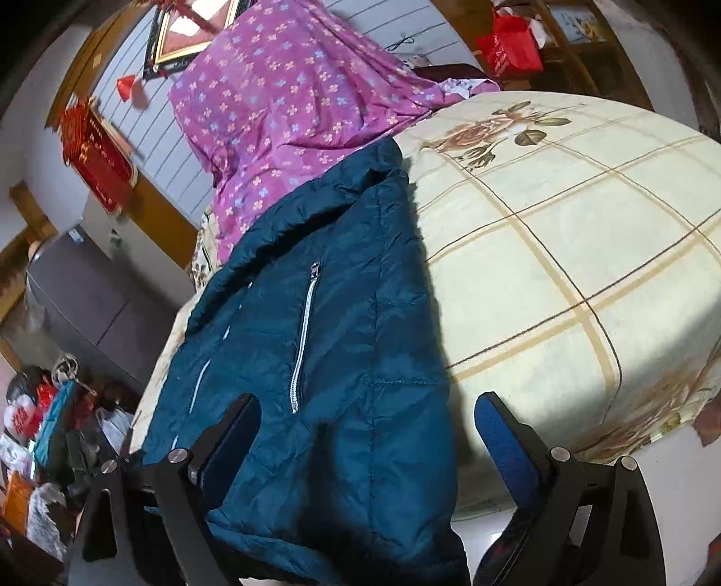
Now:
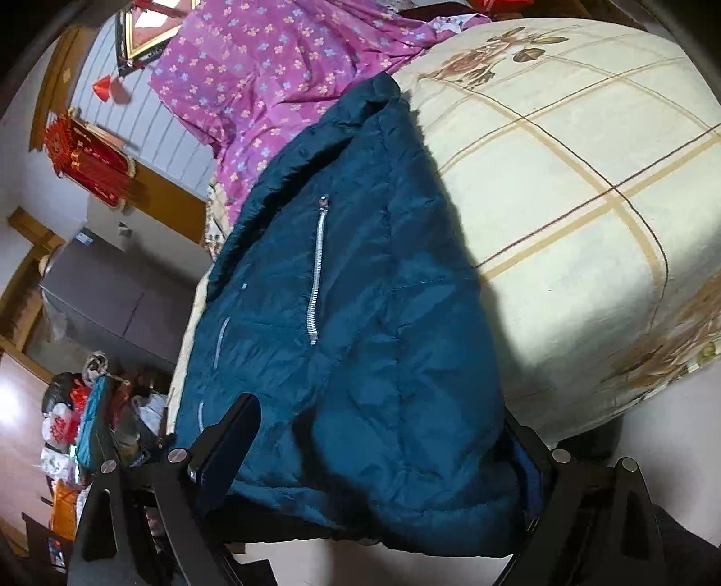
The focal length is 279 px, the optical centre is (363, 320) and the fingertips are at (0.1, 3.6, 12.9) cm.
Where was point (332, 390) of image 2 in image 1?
[310, 461]
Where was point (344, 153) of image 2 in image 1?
[341, 220]
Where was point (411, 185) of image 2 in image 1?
[400, 277]
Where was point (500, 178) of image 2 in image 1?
[483, 279]
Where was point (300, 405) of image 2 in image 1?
[278, 467]
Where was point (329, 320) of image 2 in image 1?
[311, 397]
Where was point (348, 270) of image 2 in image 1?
[333, 353]
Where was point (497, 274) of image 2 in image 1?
[466, 376]
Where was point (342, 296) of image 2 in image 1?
[325, 377]
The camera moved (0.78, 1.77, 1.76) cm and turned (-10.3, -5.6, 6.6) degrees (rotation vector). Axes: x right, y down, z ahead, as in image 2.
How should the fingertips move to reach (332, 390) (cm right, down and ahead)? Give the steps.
Match in image 1: (310, 461)
Lens distortion: too large to triangulate
Depth by eye ≈ 11.7 cm
Right of the camera = (x - centre x) × depth / focal length = (332 - 363) × 11.7 / 279 = -1.3 cm
Down from the camera = (y - centre y) × depth / focal length = (390 - 320) × 11.7 / 279 = 2.9 cm
From the fingertips = (right, down, depth) - fingertips = (-1.3, 2.9, 11.7) - (0.1, 3.6, 12.9) = (-1.4, -0.7, -1.2) cm
Is that point where the fingertips would close? yes
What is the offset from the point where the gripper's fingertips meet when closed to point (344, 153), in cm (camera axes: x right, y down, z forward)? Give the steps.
Match in image 1: (341, 220)
Lens distortion: too large to triangulate
Depth by eye ≈ 27.2 cm
Right of the camera ≈ -2.1 cm
Down from the camera ≈ -18.7 cm
From the fingertips = (right, down, depth) - fingertips = (-2.1, -18.7, 27.2) - (0.1, 3.6, 12.9) = (-2.2, -22.3, 14.3) cm
Is that point where the fingertips would close? no
